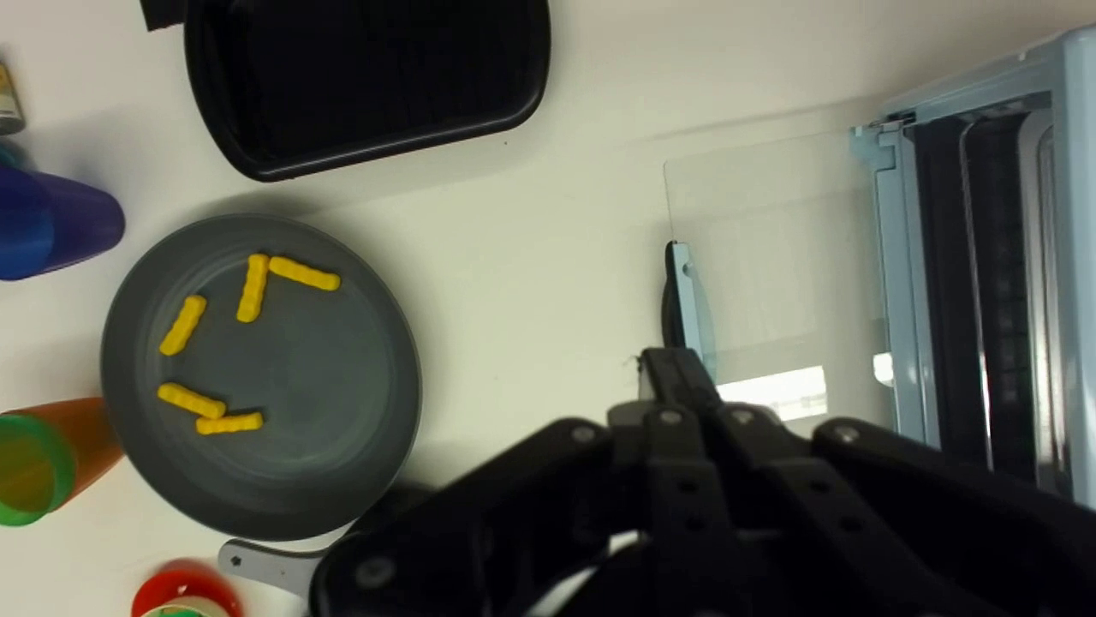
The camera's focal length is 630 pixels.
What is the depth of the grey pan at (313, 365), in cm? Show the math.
Actual size ≈ 24.8 cm
Edge pixels: (117, 295), (404, 459)
Size in pixels = √((404 − 117)² + (459 − 295)²) = 331 px
Distance = focal length × actual size / size in pixels = 630 × 24.8 / 331 = 47.2 cm
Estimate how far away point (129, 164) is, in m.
0.49
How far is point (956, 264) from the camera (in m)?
0.38
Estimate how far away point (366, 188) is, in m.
0.47
